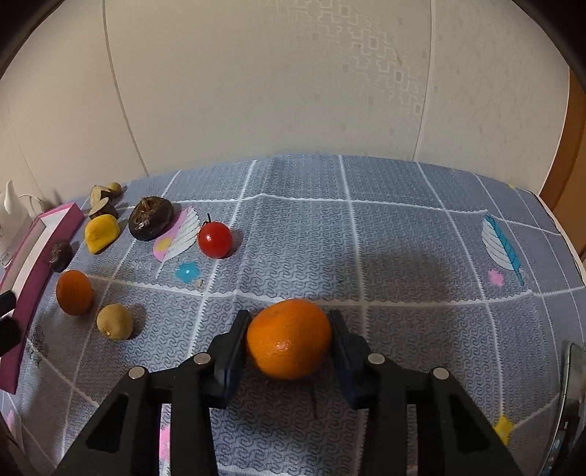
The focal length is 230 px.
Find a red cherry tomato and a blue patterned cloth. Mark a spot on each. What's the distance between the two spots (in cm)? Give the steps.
Red cherry tomato: at (214, 238), depth ≈ 15.4 cm
Blue patterned cloth: at (379, 240), depth ≈ 16.9 cm
Gap in the image plane ≈ 12.4 cm
Depth gap = 16.9 − 15.4 = 1.5 cm
Total distance = √(gap in the image plane² + depth gap²) = √(12.4² + 1.5²) = 12.5 cm
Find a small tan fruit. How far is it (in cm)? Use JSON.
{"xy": [114, 323], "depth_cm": 11.2}
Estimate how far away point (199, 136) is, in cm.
24.7
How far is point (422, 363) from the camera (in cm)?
10.6
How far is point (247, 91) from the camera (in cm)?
20.4
